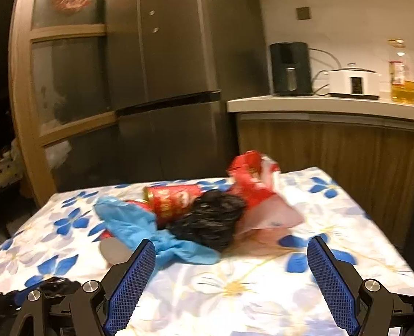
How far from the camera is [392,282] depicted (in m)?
0.156

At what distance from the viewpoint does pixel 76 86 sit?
1118mm

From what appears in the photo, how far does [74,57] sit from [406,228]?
1.944 meters

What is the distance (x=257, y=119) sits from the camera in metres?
0.900

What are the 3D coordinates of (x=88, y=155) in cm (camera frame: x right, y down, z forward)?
(-73.8, -8.5, 123.6)

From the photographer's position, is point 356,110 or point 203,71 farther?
point 203,71

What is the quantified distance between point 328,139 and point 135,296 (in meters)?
0.845

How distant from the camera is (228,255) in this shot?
0.250m

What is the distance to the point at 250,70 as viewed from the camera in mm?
1100

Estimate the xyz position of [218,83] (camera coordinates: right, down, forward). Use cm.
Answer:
(4.1, -35.0, 87.4)

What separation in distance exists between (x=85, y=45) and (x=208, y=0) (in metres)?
0.839

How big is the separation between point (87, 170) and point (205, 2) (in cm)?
111.8

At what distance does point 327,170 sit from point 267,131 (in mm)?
292

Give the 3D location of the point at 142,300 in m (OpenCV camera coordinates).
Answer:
(-0.073, 0.139, 0.201)

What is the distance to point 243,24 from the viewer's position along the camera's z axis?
3.266ft

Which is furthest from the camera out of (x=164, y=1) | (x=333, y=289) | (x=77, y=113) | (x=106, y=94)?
(x=106, y=94)

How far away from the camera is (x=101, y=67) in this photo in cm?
123.8

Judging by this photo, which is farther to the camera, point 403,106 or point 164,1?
point 164,1

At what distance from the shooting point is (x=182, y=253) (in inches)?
9.82

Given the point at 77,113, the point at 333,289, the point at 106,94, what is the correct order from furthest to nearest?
the point at 106,94
the point at 77,113
the point at 333,289

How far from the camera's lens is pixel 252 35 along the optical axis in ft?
3.553

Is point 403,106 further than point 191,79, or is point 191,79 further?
point 191,79

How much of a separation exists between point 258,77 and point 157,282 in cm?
120.2
